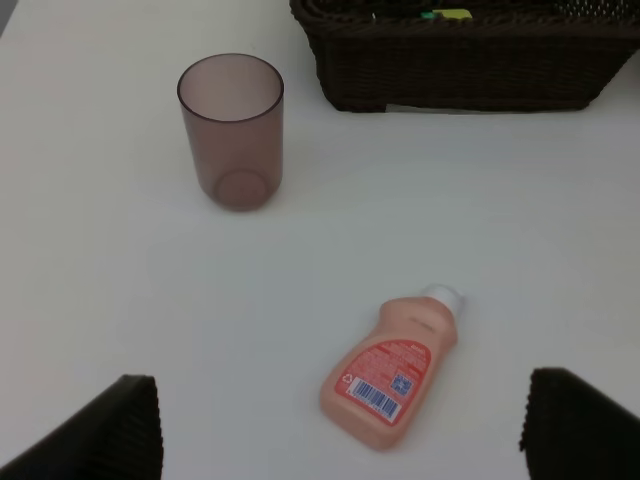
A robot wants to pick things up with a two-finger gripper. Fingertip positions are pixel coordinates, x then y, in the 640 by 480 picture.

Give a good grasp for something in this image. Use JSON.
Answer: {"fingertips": [[168, 122], [299, 114]]}

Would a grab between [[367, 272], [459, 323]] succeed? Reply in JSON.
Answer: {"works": false, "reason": "off_balance"}

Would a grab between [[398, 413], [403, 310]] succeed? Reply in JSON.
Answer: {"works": false, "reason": "too_narrow"}

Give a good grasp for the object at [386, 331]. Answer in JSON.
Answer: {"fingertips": [[353, 330], [450, 390]]}

